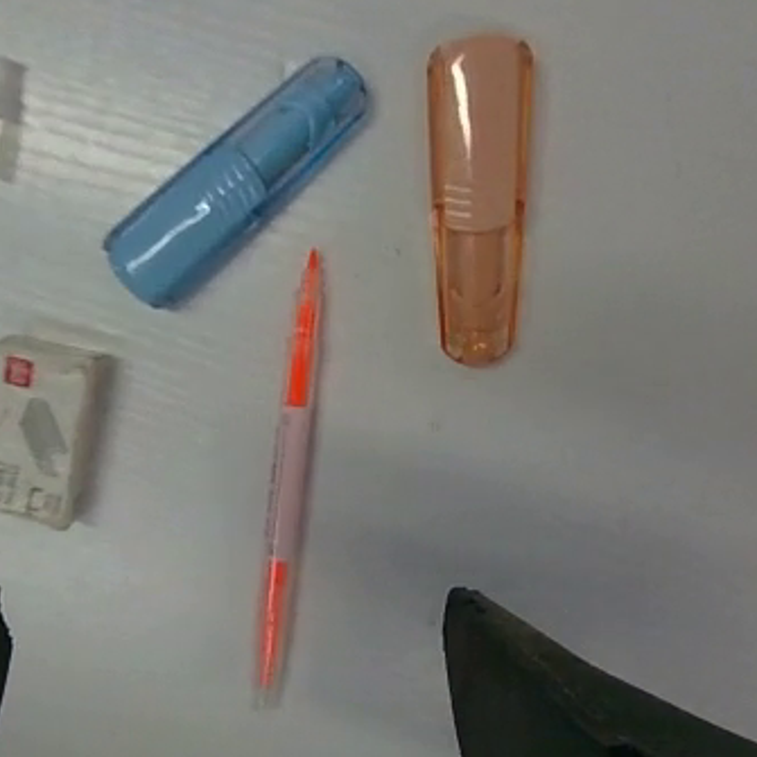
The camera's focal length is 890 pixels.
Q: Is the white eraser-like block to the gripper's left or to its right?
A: left
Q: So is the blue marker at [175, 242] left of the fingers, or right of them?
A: left
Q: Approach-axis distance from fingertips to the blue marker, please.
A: 13.2cm
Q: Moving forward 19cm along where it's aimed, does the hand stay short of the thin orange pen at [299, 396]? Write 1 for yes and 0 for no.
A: 0
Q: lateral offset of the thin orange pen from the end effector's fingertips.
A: right: 1.8cm
